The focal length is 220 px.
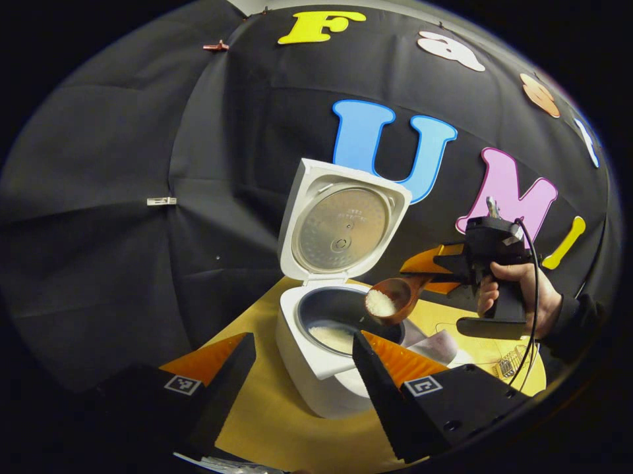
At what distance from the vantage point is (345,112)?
47.8cm

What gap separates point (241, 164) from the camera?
0.629 meters

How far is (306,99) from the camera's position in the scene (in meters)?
0.485

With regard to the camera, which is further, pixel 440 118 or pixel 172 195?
pixel 172 195

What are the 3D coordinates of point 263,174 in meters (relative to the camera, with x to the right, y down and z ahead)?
(-0.167, -0.229, 0.631)

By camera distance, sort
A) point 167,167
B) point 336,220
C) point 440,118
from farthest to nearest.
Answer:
point 167,167 → point 440,118 → point 336,220

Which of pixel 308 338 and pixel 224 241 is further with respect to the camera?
pixel 224 241

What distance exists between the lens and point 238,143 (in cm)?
59.6

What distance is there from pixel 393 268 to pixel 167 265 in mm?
770

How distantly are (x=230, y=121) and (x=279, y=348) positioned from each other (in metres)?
0.747

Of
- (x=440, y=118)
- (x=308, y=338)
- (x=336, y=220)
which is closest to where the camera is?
(x=308, y=338)

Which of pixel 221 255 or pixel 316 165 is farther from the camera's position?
pixel 221 255

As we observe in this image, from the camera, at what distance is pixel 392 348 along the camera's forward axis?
0.354 feet

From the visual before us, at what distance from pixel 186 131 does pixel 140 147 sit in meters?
0.174

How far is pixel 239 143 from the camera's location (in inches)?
23.42

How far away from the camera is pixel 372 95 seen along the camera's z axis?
17.17 inches

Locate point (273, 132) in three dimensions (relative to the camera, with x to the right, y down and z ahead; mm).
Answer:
(-124, -359, 558)

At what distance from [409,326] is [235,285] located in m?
0.687

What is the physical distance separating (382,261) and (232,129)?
0.702 meters

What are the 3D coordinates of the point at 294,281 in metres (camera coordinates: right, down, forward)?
(-0.076, 0.176, 0.718)

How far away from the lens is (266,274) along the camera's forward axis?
0.856 meters

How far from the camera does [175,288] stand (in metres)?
0.614

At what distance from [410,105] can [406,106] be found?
0.015 metres
